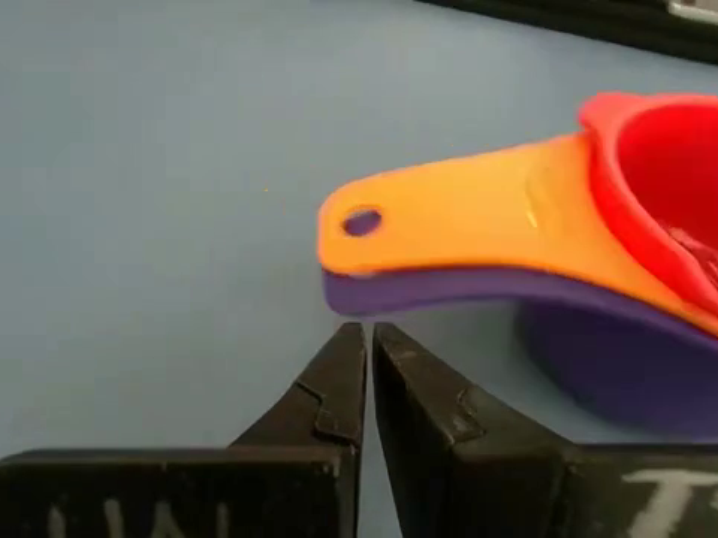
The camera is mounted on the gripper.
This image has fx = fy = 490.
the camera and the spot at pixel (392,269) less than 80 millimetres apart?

No.

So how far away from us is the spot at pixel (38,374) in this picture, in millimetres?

The spot at pixel (38,374) sits about 139 millimetres away.

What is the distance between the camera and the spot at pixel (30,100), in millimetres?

Its depth is about 214 millimetres.

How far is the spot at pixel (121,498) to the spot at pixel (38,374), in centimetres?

The distance is about 13.3 centimetres.

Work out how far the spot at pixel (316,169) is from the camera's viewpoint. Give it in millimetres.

Around 203 millimetres.

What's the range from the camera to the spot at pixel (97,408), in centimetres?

Close to 13.5 centimetres.

